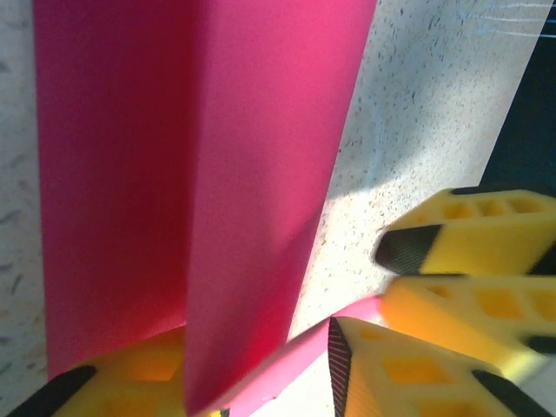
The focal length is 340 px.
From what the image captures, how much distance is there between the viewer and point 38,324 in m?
0.064

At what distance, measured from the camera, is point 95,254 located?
6.7cm

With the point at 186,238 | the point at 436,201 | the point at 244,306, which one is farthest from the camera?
the point at 436,201

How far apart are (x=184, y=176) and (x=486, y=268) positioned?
0.115 meters

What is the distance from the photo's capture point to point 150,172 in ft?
0.227

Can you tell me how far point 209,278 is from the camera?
9.1cm

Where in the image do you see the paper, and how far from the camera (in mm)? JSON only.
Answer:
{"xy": [175, 156], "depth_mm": 73}

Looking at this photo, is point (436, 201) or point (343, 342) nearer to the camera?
point (343, 342)

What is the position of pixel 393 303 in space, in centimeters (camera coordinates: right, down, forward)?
(3.5, 2.9, 10.2)

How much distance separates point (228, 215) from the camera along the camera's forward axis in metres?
0.090

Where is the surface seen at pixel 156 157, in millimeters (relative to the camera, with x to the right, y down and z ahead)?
(-25, -10, 69)

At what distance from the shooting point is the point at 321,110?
0.354 feet

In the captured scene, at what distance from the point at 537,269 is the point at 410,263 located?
0.046 meters

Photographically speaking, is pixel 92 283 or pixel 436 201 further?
pixel 436 201

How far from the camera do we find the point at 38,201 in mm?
56

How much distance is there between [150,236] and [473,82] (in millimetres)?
273

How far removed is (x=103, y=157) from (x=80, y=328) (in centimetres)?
3.7

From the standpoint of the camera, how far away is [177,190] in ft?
0.251
